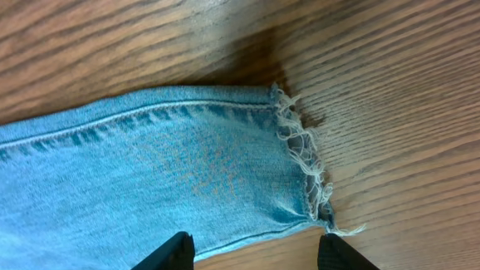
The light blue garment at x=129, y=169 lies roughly 113mm from the fingertips.
